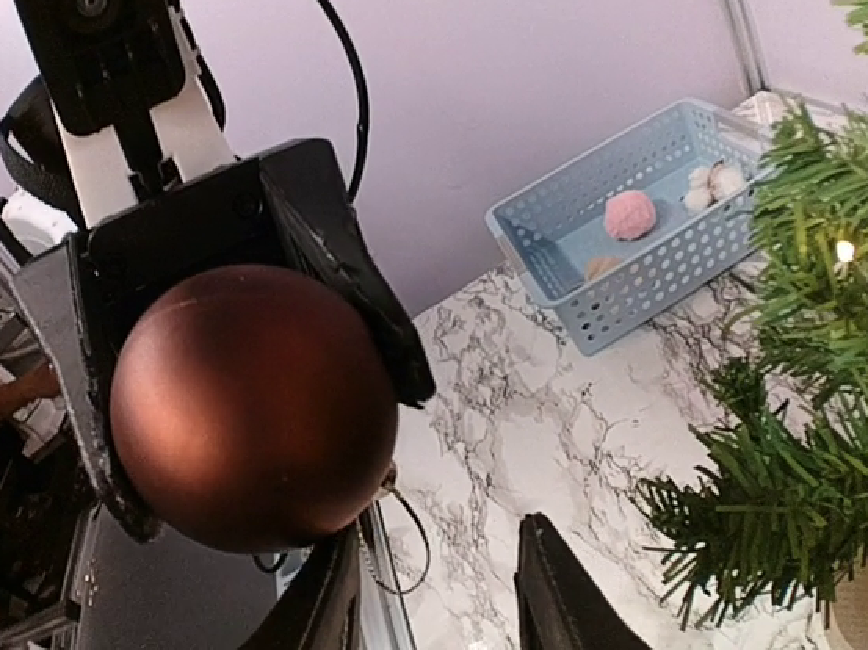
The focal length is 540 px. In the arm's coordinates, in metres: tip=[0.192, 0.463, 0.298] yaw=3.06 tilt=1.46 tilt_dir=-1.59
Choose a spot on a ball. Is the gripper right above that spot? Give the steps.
Ball: pixel (253, 403)
Where the gripper would land: (439, 543)
Gap right in the image: about 0.000 m
Gap up in the image: about -0.005 m (as if seen from straight overhead; perspective puts the point's pixel above the landing spot)
Image right, in the arm's axes = (cos(yaw), sin(yaw)) = (cos(3.06), sin(3.06)) = (-0.997, 0.082)
Image up, in the arm's axes = (-sin(yaw), cos(yaw)) = (-0.082, -0.997)
Move = gap right * image right + gap up * image up = 0.000 * (-0.997, 0.082) + (-0.005) * (-0.082, -0.997) = (0.000, 0.005) m
Goal = tip + move = (0.192, 0.463) + (0.000, 0.005) = (0.192, 0.468) m
Distance to move = sqrt(0.000^2 + 0.005^2) = 0.005 m
Lined up (within 0.02 m)? 0.005 < 0.02, so yes
